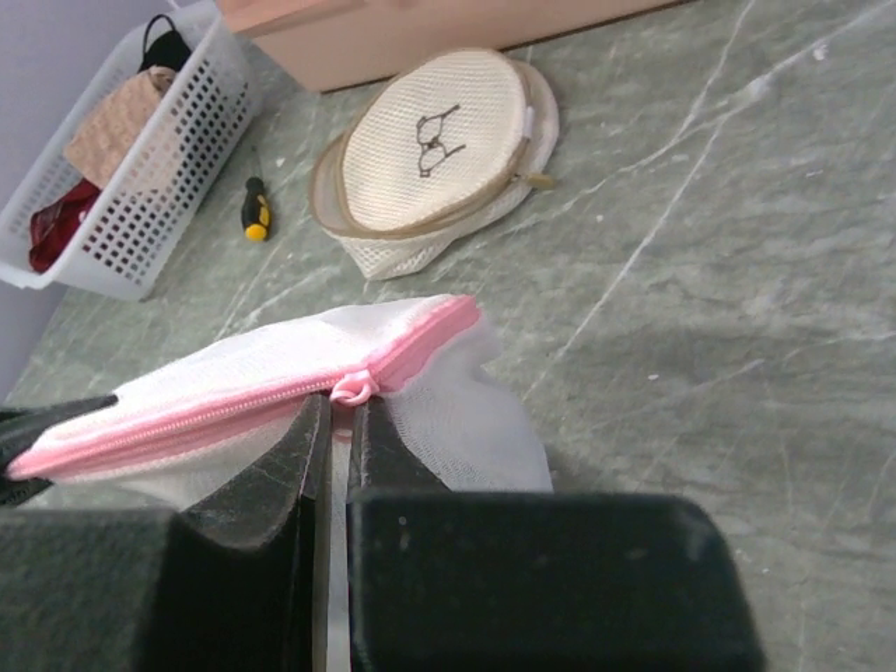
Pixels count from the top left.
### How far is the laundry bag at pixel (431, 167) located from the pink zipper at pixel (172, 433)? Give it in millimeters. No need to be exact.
~322 mm

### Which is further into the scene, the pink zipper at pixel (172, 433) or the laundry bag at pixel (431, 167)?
The laundry bag

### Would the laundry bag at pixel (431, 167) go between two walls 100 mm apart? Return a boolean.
False

